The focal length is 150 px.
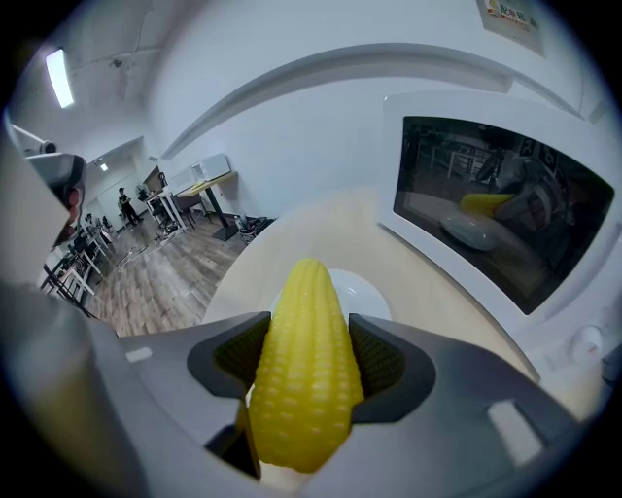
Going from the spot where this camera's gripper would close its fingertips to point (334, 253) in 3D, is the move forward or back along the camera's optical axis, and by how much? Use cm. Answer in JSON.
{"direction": "forward", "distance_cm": 16.5}

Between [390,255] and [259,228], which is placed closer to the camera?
[390,255]

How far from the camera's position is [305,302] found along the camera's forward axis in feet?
0.315

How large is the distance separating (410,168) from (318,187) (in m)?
1.128

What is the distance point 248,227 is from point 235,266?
162.1 centimetres

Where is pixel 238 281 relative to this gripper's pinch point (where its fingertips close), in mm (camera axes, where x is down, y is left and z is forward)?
(15, 124, 137)

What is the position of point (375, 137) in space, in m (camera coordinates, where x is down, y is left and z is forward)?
(-0.706, -0.426, 0.801)

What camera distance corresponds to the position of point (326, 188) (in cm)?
121.5

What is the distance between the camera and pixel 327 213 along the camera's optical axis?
39.5 centimetres

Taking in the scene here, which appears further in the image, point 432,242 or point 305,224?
point 305,224

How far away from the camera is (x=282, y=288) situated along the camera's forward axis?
22.4 cm

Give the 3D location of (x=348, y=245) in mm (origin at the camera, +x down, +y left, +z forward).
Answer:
(3, -73, 284)

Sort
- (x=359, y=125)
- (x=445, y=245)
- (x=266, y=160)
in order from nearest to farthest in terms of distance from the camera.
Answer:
(x=445, y=245), (x=359, y=125), (x=266, y=160)

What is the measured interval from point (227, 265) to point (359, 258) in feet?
4.890

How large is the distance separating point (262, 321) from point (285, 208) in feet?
5.192

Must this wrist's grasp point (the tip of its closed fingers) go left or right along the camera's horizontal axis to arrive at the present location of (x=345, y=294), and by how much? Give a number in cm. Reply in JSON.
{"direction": "right", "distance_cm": 5.5}

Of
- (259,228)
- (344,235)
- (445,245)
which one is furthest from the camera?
(259,228)

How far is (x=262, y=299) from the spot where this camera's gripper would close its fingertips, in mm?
129

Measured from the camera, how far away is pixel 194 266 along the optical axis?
1435 mm

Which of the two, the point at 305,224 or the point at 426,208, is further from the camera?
the point at 305,224

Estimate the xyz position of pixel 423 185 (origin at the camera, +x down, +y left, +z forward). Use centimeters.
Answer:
(-8.8, -16.8, 18.0)

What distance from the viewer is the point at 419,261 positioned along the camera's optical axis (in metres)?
0.225

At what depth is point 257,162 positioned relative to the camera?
135.7cm

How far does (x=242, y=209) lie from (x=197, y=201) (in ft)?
2.968

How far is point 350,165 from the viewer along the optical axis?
1.004 meters

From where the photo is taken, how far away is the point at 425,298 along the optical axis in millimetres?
172

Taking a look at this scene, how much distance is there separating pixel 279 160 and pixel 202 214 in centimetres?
241.6
